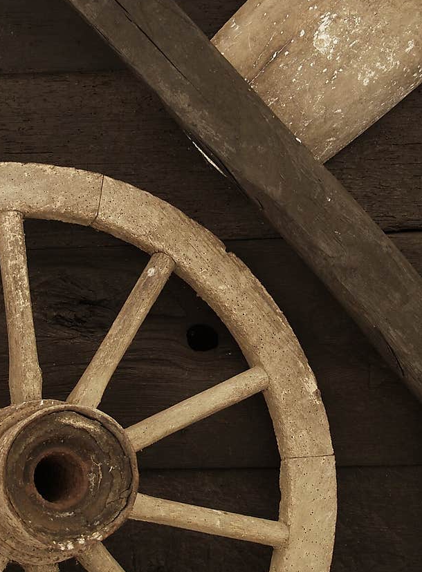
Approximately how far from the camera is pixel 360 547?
6.23 feet

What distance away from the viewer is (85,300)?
1.83 metres

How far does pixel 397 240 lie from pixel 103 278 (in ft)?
2.05

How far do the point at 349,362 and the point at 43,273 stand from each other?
2.18 ft

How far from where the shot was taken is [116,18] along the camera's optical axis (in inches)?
61.1

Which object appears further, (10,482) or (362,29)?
(362,29)

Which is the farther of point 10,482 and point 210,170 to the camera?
point 210,170

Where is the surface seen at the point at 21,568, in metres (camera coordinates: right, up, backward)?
(-0.38, -0.57, -1.81)

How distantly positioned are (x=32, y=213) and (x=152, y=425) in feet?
1.42

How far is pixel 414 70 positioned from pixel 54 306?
0.87 meters

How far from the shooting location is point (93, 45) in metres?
1.81

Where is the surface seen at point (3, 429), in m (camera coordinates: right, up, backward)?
(-0.34, -0.24, -1.48)

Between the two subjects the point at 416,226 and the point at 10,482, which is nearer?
the point at 10,482

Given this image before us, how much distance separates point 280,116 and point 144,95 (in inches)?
11.5

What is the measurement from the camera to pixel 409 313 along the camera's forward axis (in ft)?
5.45

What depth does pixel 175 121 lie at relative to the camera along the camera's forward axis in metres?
1.70

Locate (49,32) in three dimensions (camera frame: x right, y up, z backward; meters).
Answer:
(-0.33, 0.52, -1.80)

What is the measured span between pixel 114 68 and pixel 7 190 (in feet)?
1.36

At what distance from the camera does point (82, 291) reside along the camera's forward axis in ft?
6.00

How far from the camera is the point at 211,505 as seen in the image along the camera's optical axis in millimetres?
1862

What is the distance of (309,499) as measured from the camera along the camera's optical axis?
1667 millimetres
